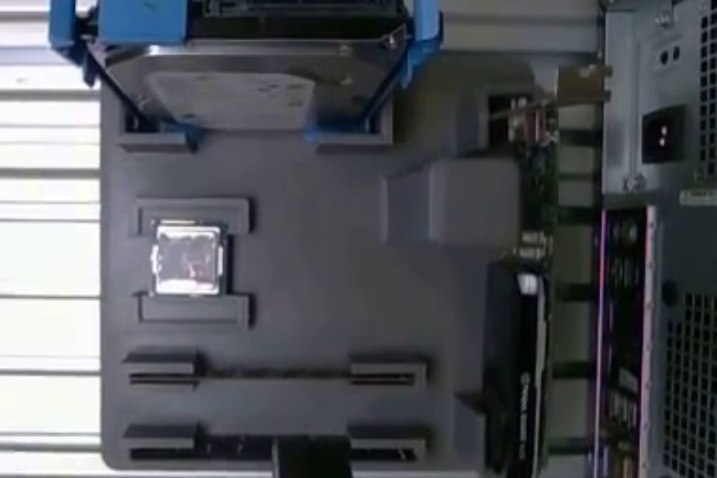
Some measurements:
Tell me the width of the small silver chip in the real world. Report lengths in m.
0.035 metres
